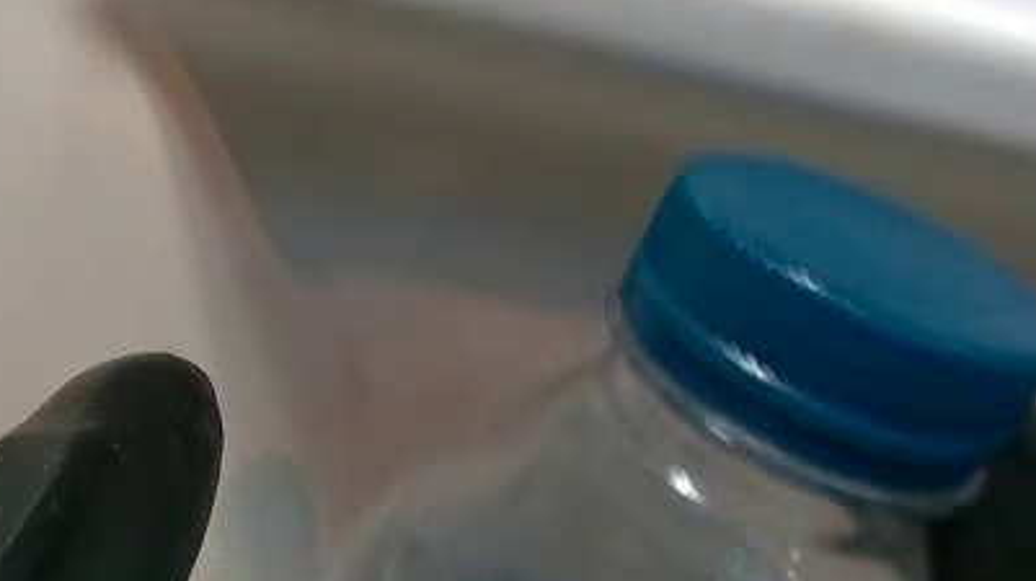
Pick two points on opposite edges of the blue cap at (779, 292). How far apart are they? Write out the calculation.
Physical size ≈ 2.6 cm
Endpoints: (650, 222), (1018, 423)
Size in pixels = √((1018 - 650)² + (423 - 222)²) = 419 px
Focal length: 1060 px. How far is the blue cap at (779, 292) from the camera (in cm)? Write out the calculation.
Distance from the camera = focal length × physical size / size in pixels = 1060 × 2.6 / 419 = 6.6 cm
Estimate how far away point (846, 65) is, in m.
0.085
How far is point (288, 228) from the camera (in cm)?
12.9
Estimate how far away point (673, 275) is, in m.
0.069
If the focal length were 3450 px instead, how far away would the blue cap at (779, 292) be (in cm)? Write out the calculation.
Distance from the camera = focal length × physical size / size in pixels = 3450 × 2.6 / 419 = 21.4 cm
